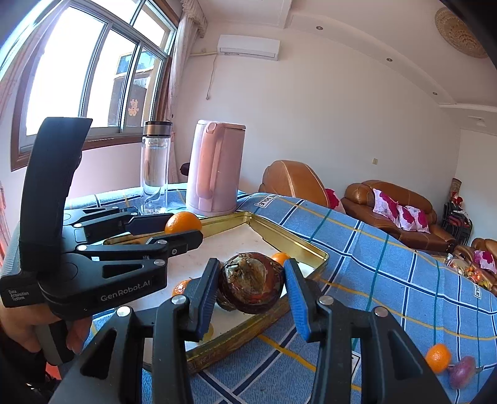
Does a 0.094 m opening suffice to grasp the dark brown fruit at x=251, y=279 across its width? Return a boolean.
True
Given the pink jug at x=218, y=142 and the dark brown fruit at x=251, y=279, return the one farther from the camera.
The pink jug
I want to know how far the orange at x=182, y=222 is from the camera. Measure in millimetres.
Approx. 171 mm
